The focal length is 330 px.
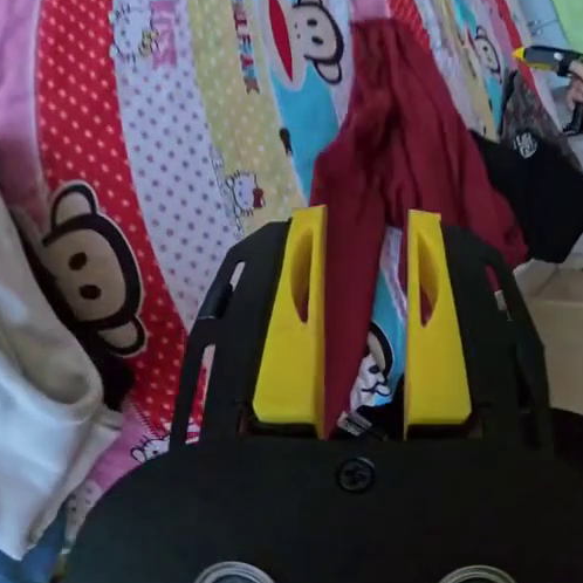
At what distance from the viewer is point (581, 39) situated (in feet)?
3.13

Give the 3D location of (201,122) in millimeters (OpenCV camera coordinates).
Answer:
(-121, -201, 374)

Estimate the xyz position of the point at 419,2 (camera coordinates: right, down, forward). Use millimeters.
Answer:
(260, -649, 514)

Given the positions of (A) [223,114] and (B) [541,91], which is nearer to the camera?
(A) [223,114]

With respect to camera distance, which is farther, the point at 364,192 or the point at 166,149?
the point at 364,192

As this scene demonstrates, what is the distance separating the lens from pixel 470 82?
60.7 centimetres

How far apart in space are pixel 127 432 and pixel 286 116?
0.46 metres

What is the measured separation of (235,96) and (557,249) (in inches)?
37.12

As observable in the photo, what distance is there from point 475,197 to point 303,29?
457 millimetres

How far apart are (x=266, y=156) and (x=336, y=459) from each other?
1.389ft

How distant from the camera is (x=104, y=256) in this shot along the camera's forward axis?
34.9cm

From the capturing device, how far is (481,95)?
2.068 ft

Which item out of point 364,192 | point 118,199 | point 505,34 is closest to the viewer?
point 118,199

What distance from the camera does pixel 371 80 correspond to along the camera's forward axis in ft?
1.56

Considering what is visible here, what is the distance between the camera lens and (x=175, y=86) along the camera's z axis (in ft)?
1.16

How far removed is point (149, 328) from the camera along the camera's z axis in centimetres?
37.8

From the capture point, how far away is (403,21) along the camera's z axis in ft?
1.64

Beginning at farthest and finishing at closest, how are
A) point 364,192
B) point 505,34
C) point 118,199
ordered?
point 505,34
point 364,192
point 118,199

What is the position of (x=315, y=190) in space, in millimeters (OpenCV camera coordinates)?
(31, -142, 453)

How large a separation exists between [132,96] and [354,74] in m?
0.36

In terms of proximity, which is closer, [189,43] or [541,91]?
[189,43]

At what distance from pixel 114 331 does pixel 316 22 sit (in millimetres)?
540

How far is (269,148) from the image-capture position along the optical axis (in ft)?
1.39
